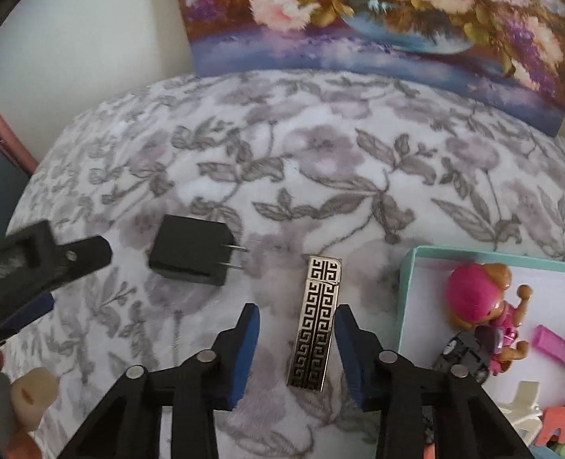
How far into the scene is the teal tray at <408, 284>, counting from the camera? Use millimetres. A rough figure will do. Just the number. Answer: 112
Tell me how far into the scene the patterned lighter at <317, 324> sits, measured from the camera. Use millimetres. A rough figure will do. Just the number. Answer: 129
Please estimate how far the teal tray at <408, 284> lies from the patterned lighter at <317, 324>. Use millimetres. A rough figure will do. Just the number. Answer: 55
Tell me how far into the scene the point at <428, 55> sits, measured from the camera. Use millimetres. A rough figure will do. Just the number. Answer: 209
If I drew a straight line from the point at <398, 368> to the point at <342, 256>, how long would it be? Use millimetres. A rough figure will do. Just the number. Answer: 98
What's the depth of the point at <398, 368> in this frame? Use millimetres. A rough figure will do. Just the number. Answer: 65
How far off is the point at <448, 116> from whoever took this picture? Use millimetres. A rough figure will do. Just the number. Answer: 209
